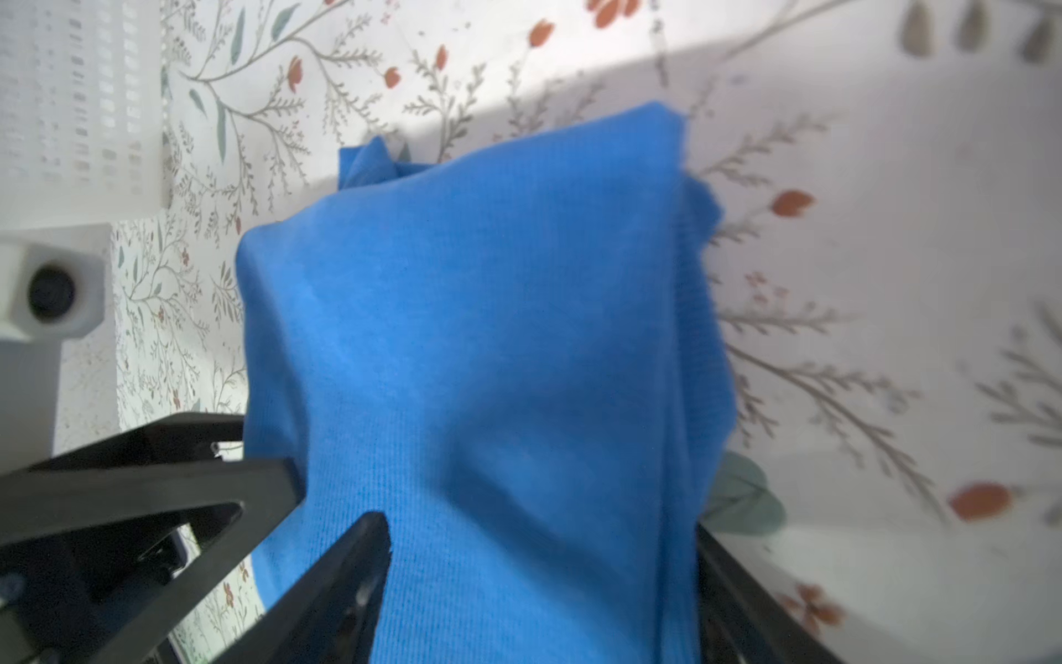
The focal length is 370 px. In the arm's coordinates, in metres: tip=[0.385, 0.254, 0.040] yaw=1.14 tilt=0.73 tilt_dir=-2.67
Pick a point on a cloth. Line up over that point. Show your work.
Cloth: at (488, 377)
Going straight down, the gripper lands at: (530, 529)
Gap right in the picture ≈ -0.013 m
Gap up in the picture ≈ 0.037 m
Picture right, in the arm's axes = (cos(yaw), sin(yaw)) = (cos(1.14), sin(1.14)) = (0.418, 0.909)
Picture up, in the arm's axes = (-sin(yaw), cos(yaw)) = (-0.909, 0.418)
Move = gap right × picture right + gap up × picture up = -0.013 × (0.418, 0.909) + 0.037 × (-0.909, 0.418) = (-0.039, 0.004) m
Goal = tip + move = (0.385, 0.254) + (-0.039, 0.004) = (0.346, 0.258) m
Length of the move = √((-0.039)² + 0.004²) = 0.039 m
Lined up before the move (within 0.02 m)? 0.039 ≥ 0.02, so no
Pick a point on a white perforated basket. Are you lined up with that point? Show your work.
White perforated basket: at (108, 144)
Going straight down, the gripper lands at: (530, 529)
Gap right in the picture ≈ -0.347 m
Gap up in the picture ≈ 0.164 m
Picture right, in the arm's axes = (cos(yaw), sin(yaw)) = (cos(1.14), sin(1.14)) = (0.418, 0.909)
Picture up, in the arm's axes = (-sin(yaw), cos(yaw)) = (-0.909, 0.418)
Move = gap right × picture right + gap up × picture up = -0.347 × (0.418, 0.909) + 0.164 × (-0.909, 0.418) = (-0.294, -0.247) m
Goal = tip + move = (0.385, 0.254) + (-0.294, -0.247) = (0.091, 0.007) m
Length of the move = √((-0.294)² + (-0.247)²) = 0.384 m
Lined up (within 0.02 m)? 0.384 ≥ 0.02, so no
